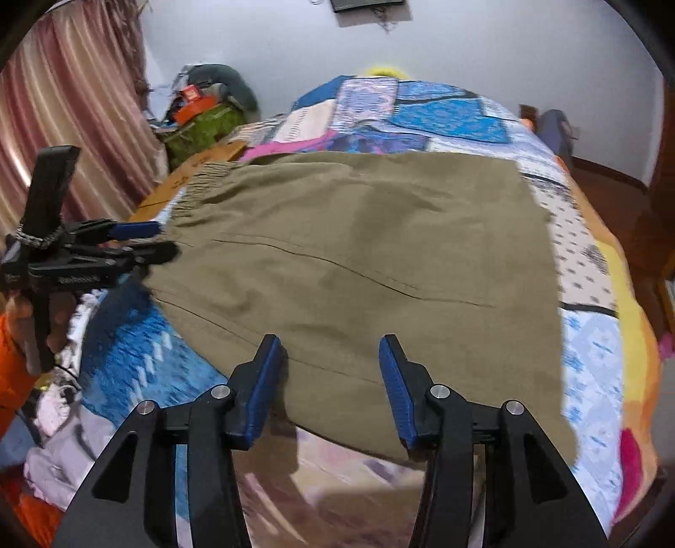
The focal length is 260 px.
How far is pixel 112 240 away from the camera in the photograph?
0.634 ft

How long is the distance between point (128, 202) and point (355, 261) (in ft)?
5.860

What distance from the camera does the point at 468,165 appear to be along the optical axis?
251 mm

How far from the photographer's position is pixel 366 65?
1110mm

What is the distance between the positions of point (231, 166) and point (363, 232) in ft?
0.622

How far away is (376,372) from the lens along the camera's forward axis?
0.118 metres

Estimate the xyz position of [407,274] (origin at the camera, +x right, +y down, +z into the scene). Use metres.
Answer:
(0.049, -0.004, 0.158)

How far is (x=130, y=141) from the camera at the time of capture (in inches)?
46.46

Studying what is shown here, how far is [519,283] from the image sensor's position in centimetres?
14.7

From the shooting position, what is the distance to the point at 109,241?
0.621 feet

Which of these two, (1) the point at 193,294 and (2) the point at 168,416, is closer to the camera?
(2) the point at 168,416

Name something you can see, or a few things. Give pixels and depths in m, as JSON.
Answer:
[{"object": "pants", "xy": [358, 253], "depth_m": 0.162}]

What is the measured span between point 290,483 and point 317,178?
0.714ft

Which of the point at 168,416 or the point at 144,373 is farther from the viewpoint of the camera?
the point at 144,373

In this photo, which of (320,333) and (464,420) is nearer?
(464,420)

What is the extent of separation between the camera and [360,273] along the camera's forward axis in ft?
0.508

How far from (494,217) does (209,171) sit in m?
0.305

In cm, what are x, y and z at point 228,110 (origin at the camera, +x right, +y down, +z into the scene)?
(-68.4, -115.8, 139.6)
